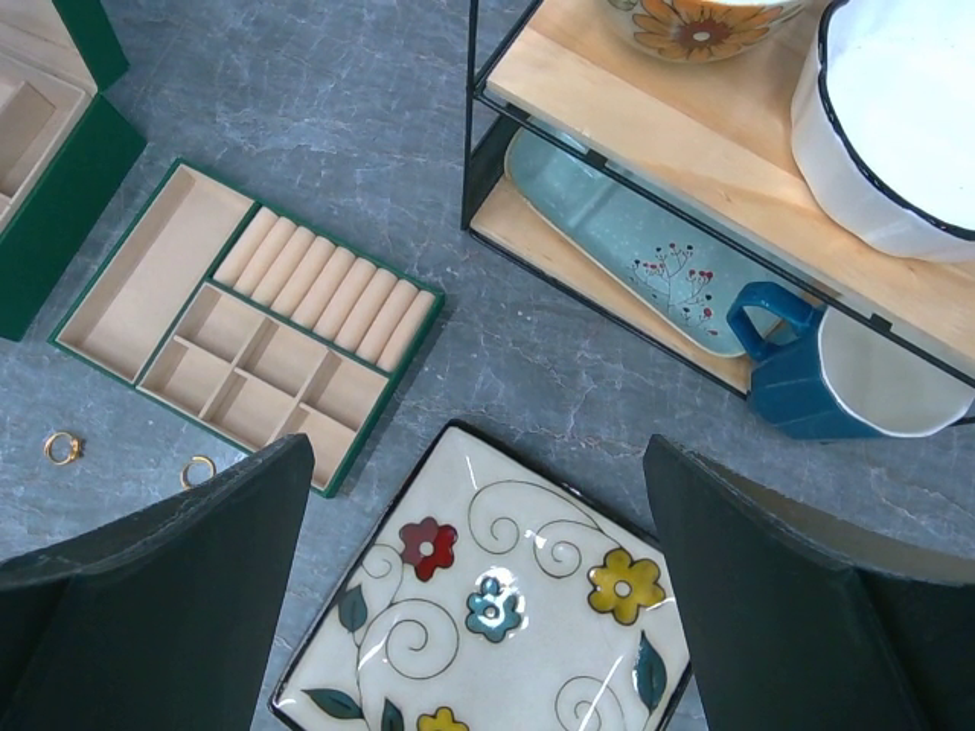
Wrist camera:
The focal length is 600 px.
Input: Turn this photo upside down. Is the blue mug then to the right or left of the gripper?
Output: left
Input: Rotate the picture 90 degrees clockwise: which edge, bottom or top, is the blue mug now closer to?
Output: bottom
